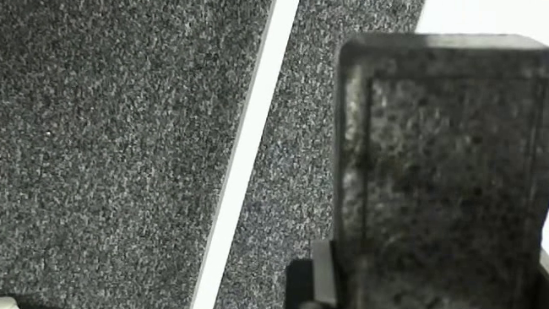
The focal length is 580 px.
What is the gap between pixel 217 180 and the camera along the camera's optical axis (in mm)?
1017

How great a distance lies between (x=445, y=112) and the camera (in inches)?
5.21

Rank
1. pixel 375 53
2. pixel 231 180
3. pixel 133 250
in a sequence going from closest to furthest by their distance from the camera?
pixel 375 53 < pixel 231 180 < pixel 133 250

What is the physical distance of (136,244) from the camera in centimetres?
101.6

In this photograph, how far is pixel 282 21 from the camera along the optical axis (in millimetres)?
818

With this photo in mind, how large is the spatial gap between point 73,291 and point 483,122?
100.0 cm

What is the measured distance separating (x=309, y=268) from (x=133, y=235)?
90.8 centimetres

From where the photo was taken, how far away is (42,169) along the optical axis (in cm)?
95.8

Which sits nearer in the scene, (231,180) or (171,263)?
(231,180)

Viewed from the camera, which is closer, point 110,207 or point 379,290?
point 379,290

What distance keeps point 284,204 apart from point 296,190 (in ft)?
0.11

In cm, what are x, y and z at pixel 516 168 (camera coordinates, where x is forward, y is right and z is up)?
(13.4, 5.8, -0.3)

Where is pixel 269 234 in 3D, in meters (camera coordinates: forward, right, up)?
(1.059, -0.009, -0.148)

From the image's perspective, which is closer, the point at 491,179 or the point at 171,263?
the point at 491,179

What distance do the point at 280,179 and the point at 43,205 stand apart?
39.7 cm

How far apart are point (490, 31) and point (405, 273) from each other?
109 mm

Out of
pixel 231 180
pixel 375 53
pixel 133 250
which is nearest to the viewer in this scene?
pixel 375 53

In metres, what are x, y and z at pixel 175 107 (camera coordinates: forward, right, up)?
(0.974, -0.161, 0.075)

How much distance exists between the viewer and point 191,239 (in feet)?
3.39

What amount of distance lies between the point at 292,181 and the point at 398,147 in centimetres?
91.0

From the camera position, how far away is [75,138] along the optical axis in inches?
37.65

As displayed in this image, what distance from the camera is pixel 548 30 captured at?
213 mm

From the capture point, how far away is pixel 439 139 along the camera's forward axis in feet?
0.44
